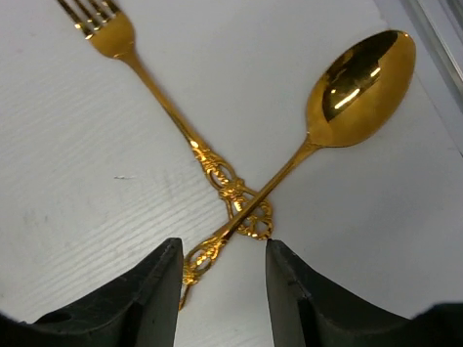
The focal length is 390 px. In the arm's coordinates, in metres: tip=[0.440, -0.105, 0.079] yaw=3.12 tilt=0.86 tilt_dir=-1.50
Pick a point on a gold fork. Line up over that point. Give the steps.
Gold fork: pixel (99, 18)
Going straight down, the gripper lands at: (237, 229)
Error right in the picture ≈ -0.082 m
Error up in the picture ≈ 0.126 m
Picture right, in the arm's axes = (cos(yaw), sin(yaw)) = (cos(3.12), sin(3.12)) = (-1.000, 0.022)
Picture up, in the arm's axes = (-sin(yaw), cos(yaw)) = (-0.022, -1.000)
Move = error right × picture right + error up × picture up = -0.082 × (-1.000, 0.022) + 0.126 × (-0.022, -1.000) = (0.079, -0.128) m
Goal = tip + move = (0.440, -0.105) + (0.079, -0.128) = (0.519, -0.233) m
Length of the move = √(0.079² + (-0.128)²) = 0.150 m
Lined up before the move (within 0.02 m)? 0.150 ≥ 0.02, so no
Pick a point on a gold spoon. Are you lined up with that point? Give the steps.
Gold spoon: pixel (358, 92)
Going straight down, the gripper lands at: (237, 229)
Error right in the picture ≈ 0.064 m
Error up in the picture ≈ 0.072 m
Picture right, in the arm's axes = (cos(yaw), sin(yaw)) = (cos(3.12), sin(3.12)) = (-1.000, 0.022)
Picture up, in the arm's axes = (-sin(yaw), cos(yaw)) = (-0.022, -1.000)
Move = error right × picture right + error up × picture up = 0.064 × (-1.000, 0.022) + 0.072 × (-0.022, -1.000) = (-0.066, -0.071) m
Goal = tip + move = (0.440, -0.105) + (-0.066, -0.071) = (0.374, -0.176) m
Length of the move = √((-0.066)² + (-0.071)²) = 0.097 m
Lined up (within 0.02 m)? 0.097 ≥ 0.02, so no
